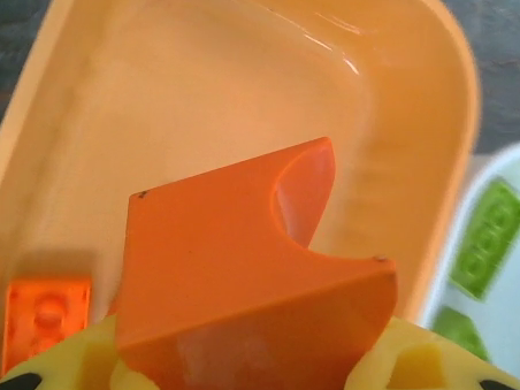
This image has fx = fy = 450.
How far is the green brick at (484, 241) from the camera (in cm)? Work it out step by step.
Real size ≈ 6.4 cm
Edge pixels: (460, 287), (513, 191)
Size in the image = √((513 - 460)² + (287 - 191)²) = 110 px
Distance = focal length · real size / size in the image = 450 · 6.4 / 110 = 26.2 cm
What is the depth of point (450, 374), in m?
0.063
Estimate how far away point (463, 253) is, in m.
0.256
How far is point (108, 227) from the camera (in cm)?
20.1
